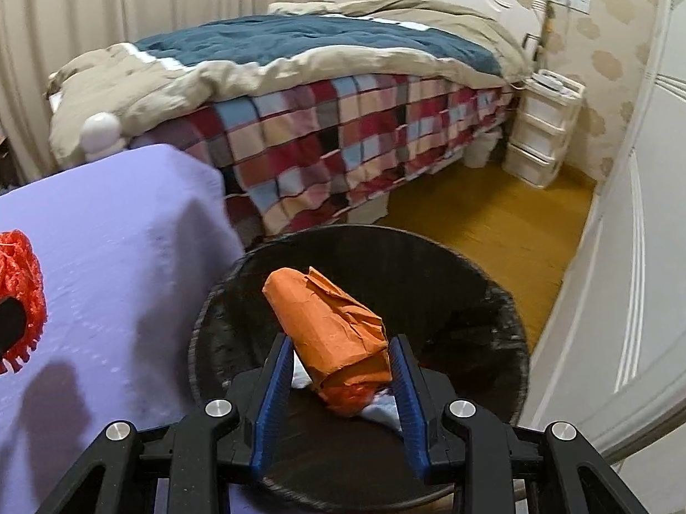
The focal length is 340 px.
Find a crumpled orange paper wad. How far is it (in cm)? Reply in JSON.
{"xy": [336, 327], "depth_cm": 11.3}
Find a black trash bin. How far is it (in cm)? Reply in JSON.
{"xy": [231, 291], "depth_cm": 28.6}
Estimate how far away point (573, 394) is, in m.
0.33
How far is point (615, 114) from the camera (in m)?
1.25
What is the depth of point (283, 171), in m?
0.64
